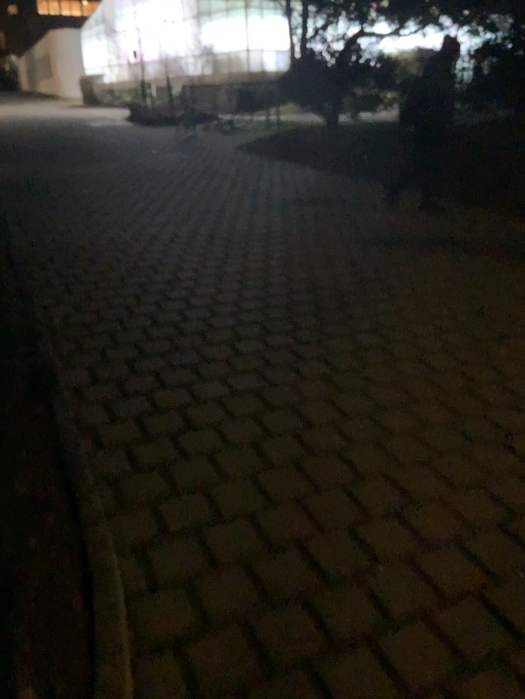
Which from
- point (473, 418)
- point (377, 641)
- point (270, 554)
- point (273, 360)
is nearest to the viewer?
point (377, 641)

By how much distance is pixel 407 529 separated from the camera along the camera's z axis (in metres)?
2.08

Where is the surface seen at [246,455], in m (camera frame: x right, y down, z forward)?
(-0.06, 0.47, 2.46)

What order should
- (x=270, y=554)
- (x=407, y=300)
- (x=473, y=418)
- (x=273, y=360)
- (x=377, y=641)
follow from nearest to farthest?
1. (x=377, y=641)
2. (x=270, y=554)
3. (x=473, y=418)
4. (x=273, y=360)
5. (x=407, y=300)

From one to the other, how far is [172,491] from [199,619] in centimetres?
59

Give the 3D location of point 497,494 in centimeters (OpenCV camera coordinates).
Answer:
(90, 58, 226)

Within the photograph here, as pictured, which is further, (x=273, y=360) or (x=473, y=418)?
(x=273, y=360)

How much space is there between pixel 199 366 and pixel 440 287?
217cm

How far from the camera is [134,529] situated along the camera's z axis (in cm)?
203

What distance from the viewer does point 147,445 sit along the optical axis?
2.51 m

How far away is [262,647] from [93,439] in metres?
1.21

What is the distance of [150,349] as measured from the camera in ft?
11.0

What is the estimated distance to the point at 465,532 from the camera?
81.7 inches

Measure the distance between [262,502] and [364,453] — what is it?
0.54 meters

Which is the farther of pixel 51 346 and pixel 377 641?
pixel 51 346

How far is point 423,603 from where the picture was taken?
70.5 inches

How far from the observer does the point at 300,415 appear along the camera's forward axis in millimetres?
2760

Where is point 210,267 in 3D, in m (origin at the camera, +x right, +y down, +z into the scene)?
(-0.41, -0.60, 4.77)

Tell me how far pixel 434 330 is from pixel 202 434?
1.79m

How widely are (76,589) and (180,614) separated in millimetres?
313

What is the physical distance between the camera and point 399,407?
2.84 m

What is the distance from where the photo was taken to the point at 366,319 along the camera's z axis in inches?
150
